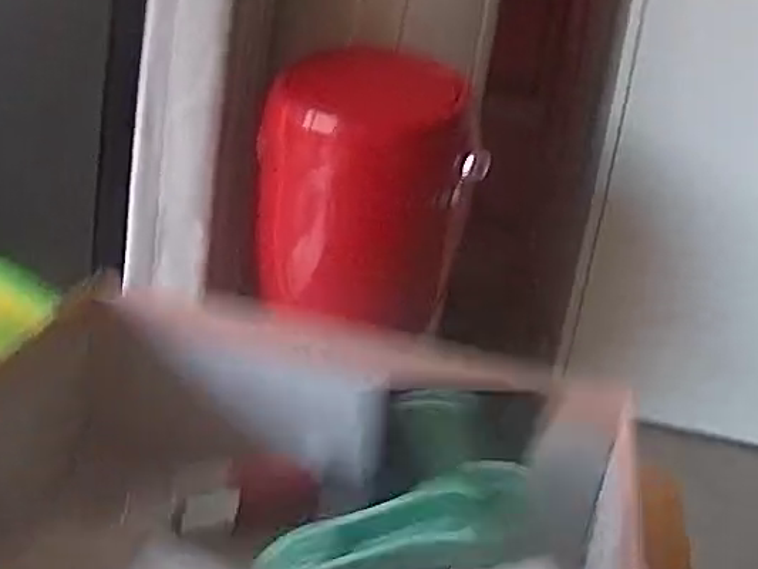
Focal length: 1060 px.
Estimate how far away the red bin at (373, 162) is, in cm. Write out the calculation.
Real span ≈ 23.9 cm
Opposite edges: (261, 165), (465, 202)
Apparent span = √((465 − 261)² + (202 − 165)²) = 207 px
Depth = focal length × real span ÷ apparent span = 1060 × 23.9 ÷ 207 = 122.4 cm
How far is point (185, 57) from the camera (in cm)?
116.8
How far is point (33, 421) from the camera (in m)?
0.342
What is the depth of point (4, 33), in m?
1.205
